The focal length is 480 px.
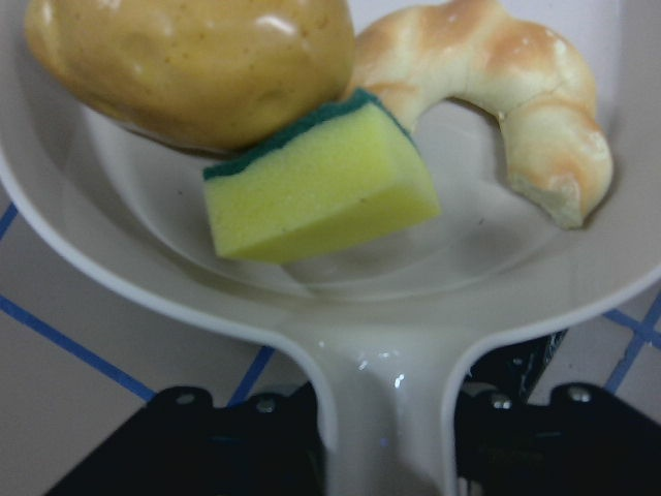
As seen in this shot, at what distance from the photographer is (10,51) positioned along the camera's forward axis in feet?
0.49

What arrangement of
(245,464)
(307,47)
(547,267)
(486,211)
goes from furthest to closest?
(486,211) → (547,267) → (307,47) → (245,464)

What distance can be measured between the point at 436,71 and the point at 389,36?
20 millimetres

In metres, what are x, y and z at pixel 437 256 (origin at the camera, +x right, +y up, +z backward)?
(0.036, -0.004, -0.178)

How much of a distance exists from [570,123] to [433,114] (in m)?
0.05

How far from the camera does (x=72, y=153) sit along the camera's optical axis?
0.15m

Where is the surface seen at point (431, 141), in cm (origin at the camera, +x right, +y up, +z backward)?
(3.6, 4.1, -18.7)

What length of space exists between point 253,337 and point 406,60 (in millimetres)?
107

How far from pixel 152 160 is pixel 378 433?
0.397ft

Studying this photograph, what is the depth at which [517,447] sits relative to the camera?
97mm

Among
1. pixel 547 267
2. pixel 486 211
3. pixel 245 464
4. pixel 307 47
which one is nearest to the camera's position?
pixel 245 464

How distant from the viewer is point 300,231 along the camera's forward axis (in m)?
0.14

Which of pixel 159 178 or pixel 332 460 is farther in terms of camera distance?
pixel 159 178

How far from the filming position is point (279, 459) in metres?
0.10

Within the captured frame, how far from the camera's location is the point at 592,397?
105 millimetres

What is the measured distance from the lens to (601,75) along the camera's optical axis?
0.611ft

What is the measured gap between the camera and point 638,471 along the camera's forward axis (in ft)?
0.28

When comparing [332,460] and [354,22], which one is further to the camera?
[354,22]

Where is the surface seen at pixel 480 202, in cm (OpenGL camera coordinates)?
(5.4, 1.7, -18.3)

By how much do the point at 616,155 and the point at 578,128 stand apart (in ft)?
0.09

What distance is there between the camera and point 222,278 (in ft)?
0.54

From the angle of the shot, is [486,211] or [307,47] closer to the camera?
[307,47]
